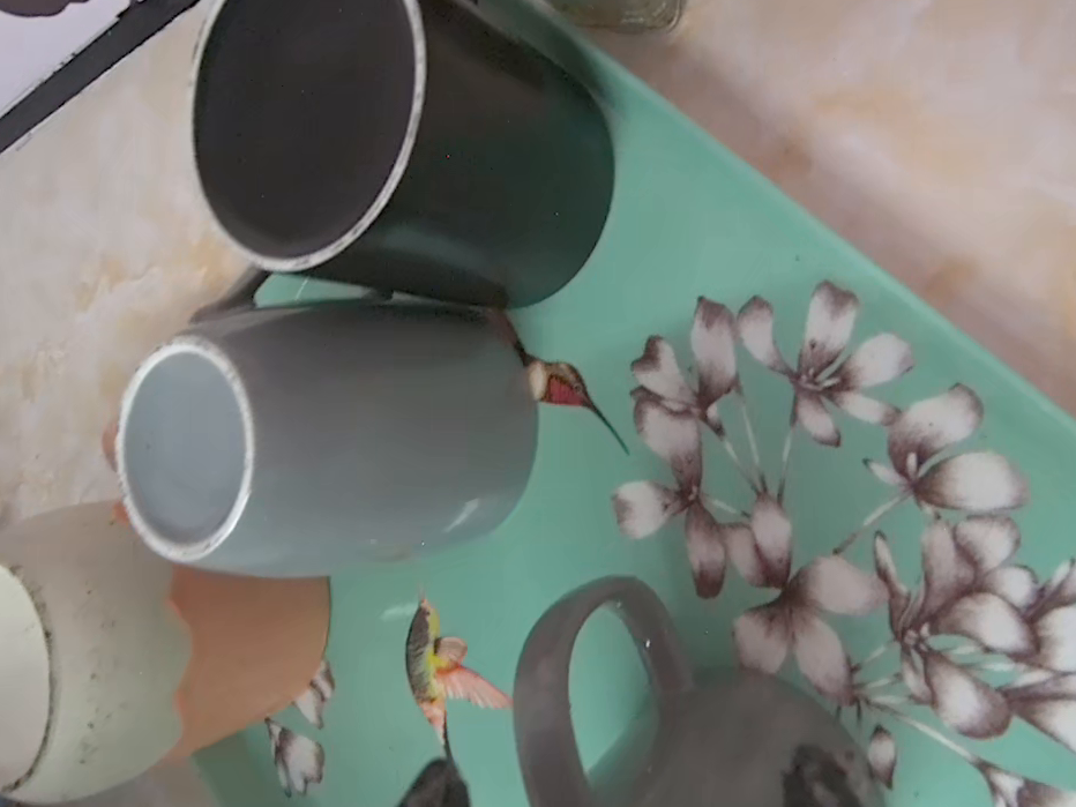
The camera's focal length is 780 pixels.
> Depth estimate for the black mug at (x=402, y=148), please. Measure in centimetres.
About 17.2 centimetres from the camera.
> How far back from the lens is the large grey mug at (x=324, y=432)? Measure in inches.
It's 7.8 inches away.
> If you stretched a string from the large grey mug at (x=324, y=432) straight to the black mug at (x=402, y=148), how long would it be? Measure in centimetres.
Around 7.1 centimetres, point to point.
